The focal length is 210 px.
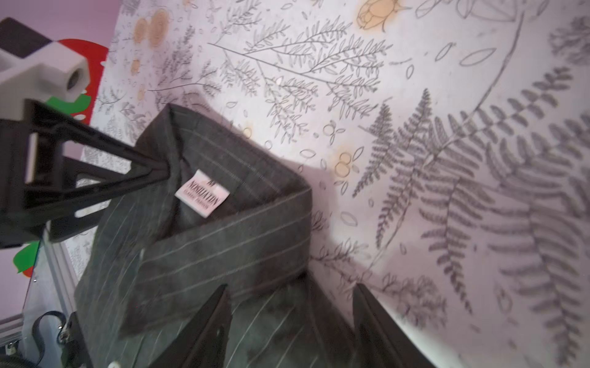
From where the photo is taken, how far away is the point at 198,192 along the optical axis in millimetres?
154

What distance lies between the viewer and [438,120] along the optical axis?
0.330 ft

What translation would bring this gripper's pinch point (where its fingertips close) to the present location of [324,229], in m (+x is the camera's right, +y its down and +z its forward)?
(0.022, -0.022, 0.032)

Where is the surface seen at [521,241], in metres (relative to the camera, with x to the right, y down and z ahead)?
(0.095, 0.024, 0.085)

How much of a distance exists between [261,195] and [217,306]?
6.9 cm

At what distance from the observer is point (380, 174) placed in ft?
0.369

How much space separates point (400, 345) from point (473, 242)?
0.062 meters

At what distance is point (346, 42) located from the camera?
12.4cm

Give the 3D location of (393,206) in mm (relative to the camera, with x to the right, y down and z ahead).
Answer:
(54, 13, 109)

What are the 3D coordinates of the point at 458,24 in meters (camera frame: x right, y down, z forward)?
(0.079, -0.069, 0.098)

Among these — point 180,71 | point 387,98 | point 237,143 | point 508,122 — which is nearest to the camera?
point 508,122

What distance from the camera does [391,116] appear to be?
11.1 cm

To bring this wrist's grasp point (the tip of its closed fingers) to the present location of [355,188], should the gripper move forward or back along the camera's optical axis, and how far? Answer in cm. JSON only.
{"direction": "forward", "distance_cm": 2.4}

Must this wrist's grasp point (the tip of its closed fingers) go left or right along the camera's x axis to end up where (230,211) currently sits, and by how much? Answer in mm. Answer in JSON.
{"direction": "left", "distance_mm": 42}

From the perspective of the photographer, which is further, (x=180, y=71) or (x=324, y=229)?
(x=180, y=71)

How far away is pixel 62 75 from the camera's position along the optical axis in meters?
0.131

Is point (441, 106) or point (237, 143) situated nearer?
point (441, 106)

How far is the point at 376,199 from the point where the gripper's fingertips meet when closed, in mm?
65

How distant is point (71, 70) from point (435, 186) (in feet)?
0.742

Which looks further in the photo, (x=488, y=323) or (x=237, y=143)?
(x=237, y=143)

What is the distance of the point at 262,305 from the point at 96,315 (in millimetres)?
176

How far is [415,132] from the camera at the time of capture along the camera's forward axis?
0.105m

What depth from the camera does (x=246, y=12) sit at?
0.165 meters

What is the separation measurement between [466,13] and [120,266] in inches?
10.73

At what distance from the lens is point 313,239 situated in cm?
13.0

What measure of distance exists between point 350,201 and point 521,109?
0.081 m

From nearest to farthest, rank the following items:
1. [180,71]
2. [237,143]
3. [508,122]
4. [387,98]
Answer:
[508,122], [387,98], [237,143], [180,71]
